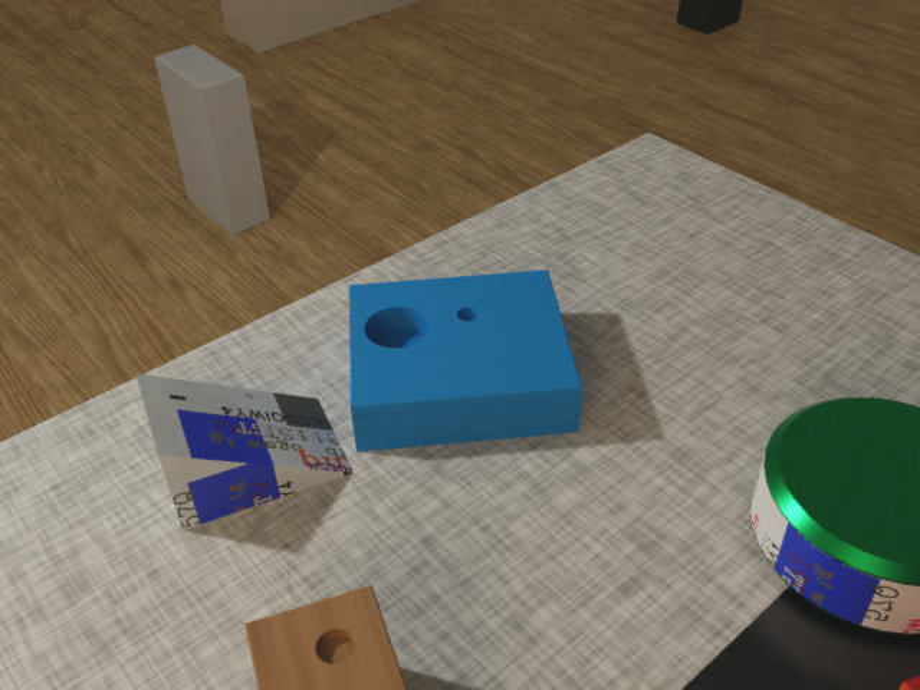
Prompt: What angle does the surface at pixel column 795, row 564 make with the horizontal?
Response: 90 degrees

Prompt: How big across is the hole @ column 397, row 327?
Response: 3 cm

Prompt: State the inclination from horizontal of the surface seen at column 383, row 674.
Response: 0 degrees

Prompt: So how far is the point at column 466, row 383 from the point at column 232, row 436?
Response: 9 cm

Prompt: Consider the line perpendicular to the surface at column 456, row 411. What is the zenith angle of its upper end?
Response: 90 degrees

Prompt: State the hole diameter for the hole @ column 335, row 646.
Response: 1 cm

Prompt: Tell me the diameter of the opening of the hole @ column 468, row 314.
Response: 1 cm

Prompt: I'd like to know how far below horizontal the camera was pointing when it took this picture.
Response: 40 degrees

